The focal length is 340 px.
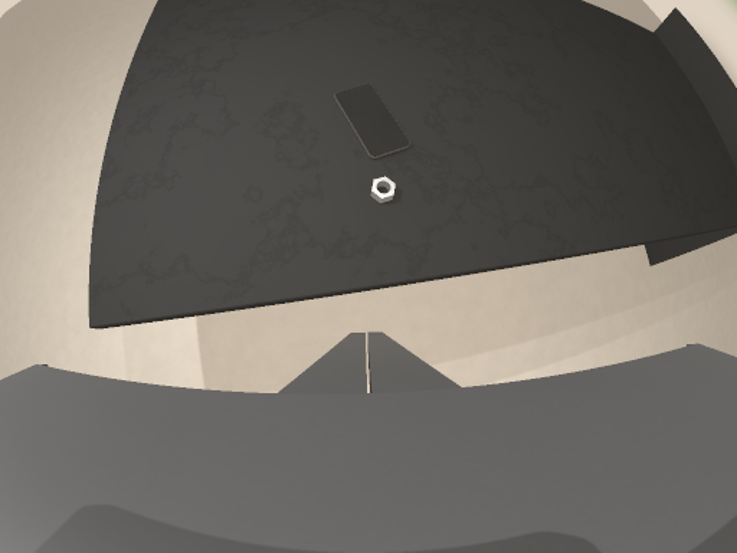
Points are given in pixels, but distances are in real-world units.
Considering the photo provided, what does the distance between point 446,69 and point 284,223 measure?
0.443 meters

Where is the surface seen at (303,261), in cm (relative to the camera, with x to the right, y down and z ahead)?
(-8.9, -2.1, 45.2)

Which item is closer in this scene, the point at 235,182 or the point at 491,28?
the point at 235,182

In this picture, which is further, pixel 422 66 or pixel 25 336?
pixel 25 336

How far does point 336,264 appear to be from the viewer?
45.5 cm

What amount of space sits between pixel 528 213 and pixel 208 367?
1.031 meters

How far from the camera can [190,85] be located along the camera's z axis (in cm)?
50.8

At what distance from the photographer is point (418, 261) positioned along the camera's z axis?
0.466m

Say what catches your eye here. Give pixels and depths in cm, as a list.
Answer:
- nut (386,185): 48.0 cm

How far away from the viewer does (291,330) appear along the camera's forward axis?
106.2cm

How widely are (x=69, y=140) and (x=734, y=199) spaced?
2.898 m

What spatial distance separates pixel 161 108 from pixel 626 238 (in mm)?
927

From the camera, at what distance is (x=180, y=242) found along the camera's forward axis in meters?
0.441

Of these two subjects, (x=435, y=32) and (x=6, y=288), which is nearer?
(x=435, y=32)

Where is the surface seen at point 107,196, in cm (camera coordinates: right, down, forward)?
(-45.2, -13.8, 44.5)

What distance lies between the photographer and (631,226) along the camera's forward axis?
0.527 metres

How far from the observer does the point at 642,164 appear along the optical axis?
0.575 meters

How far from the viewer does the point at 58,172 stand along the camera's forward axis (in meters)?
1.103
